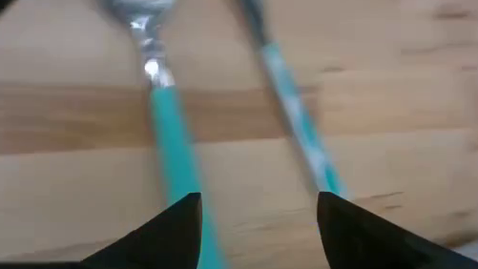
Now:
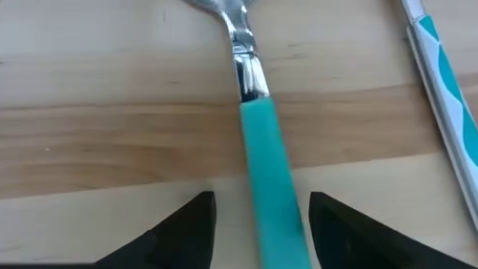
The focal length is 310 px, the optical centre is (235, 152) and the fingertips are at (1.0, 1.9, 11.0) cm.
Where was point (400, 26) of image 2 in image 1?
[254, 49]
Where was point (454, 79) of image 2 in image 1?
[290, 88]
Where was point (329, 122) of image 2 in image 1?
[209, 111]
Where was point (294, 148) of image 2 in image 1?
[187, 129]
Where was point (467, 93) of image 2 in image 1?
[303, 99]
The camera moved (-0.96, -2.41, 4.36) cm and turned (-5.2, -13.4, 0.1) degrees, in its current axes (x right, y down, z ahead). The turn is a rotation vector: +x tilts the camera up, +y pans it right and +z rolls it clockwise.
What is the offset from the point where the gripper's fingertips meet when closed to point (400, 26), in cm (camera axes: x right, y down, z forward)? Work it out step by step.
Same point in image 1: (254, 49)
Lens distortion: small
With the camera's turn undone = (254, 49) rotated by (5.2, 13.4, -0.1) degrees = (331, 11)
Shift in x = 331 - 400 = -69 px
Pixels from centre = 331 - 235 = 96 px
Depth = (focal length * move right - pixels from centre * move ahead) / shift = (310 * (-0.96) - 96 * 4.36) / (-69) = (-297.6 - 418.56) / (-69) = -716.16 / (-69) = 10.4 cm
Right of the camera = (x - centre x) * depth / focal length = (400 - 235) * 10.4 / 310 = 5.5 cm
Down from the camera = (y - centre y) * depth / focal length = (26 - 152) * 10.4 / 310 = -4.2 cm
From the fingertips = (right, down, depth) - fingertips = (5.5, -4.2, 10.4) - (1.0, 1.9, 11.0) = (4.5, -6.1, -0.6) cm
Is that point where the fingertips would close? no
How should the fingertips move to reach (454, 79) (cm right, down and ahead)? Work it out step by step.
Same point in image 1: (290, 88)
Lens distortion: small
With the camera's turn undone = (290, 88) rotated by (5.2, 13.4, -0.1) degrees = (372, 52)
Shift in x = 372 - 454 = -82 px
Pixels from centre = 372 - 235 = 137 px
Depth = (focal length * move right - pixels from centre * move ahead) / shift = (310 * (-0.96) - 137 * 4.36) / (-82) = (-297.6 - 597.32) / (-82) = -894.92 / (-82) = 10.9 cm
Right of the camera = (x - centre x) * depth / focal length = (454 - 235) * 10.9 / 310 = 7.7 cm
Down from the camera = (y - centre y) * depth / focal length = (79 - 152) * 10.9 / 310 = -2.6 cm
From the fingertips = (right, down, depth) - fingertips = (7.7, -2.6, 10.9) - (1.0, 1.9, 11.0) = (6.7, -4.5, -0.1) cm
Is that point where the fingertips would close? no
